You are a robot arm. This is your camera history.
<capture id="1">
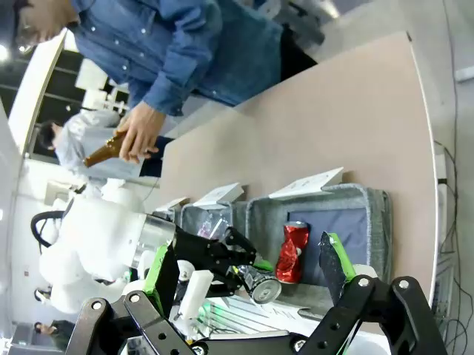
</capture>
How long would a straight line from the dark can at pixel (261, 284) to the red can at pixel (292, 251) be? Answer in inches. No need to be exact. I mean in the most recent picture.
6 inches

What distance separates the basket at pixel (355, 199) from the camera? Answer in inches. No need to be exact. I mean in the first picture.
19 inches

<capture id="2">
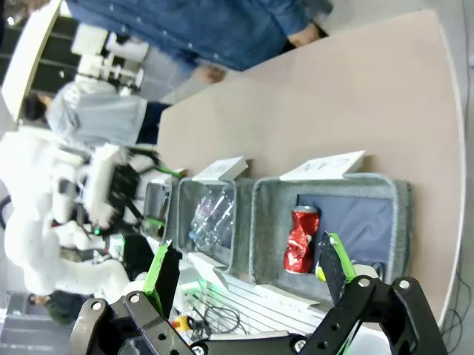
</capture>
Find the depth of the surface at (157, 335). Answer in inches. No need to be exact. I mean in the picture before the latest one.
3 inches

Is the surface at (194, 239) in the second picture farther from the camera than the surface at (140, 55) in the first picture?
Yes

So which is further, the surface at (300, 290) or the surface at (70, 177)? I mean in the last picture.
The surface at (300, 290)

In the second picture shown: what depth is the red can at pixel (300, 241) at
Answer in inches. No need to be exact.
20 inches

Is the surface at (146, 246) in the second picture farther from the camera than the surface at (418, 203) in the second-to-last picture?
Yes

